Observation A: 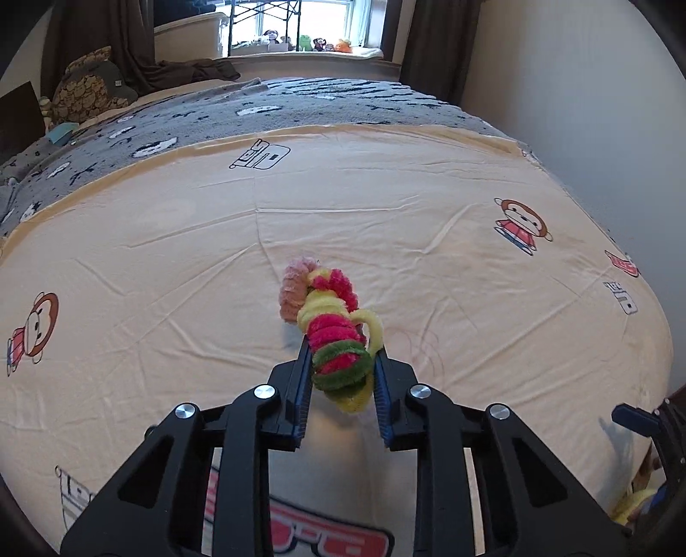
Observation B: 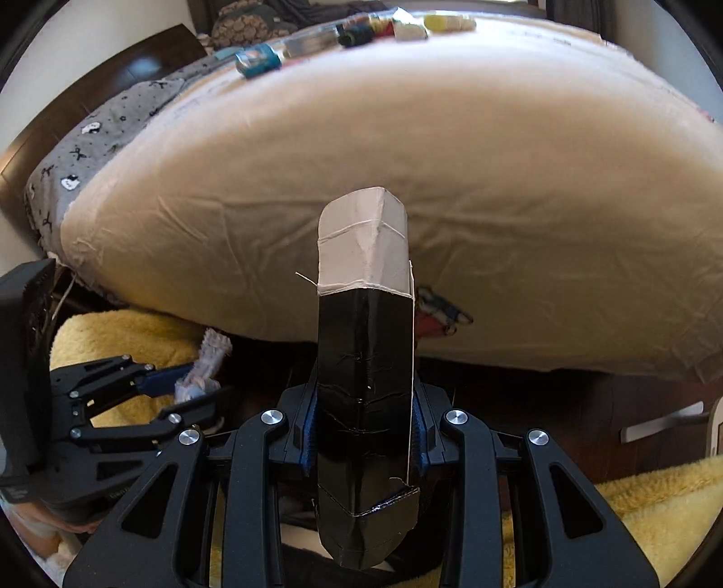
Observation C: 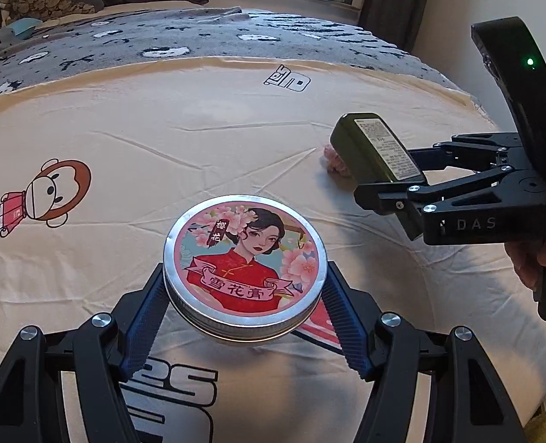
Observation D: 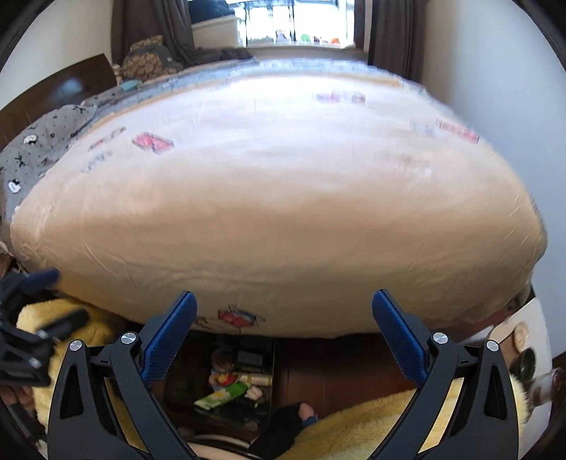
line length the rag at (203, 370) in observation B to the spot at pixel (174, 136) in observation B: 8.0 inches
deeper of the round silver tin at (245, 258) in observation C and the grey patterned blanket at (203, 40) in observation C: the grey patterned blanket
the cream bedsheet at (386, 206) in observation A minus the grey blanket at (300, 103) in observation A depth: -9.4 inches
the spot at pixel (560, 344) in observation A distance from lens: 6.5 inches
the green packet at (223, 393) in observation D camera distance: 15.7 inches
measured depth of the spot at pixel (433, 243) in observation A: 9.1 inches
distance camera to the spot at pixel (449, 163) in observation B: 4.2 inches
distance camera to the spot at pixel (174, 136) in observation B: 7.0 inches
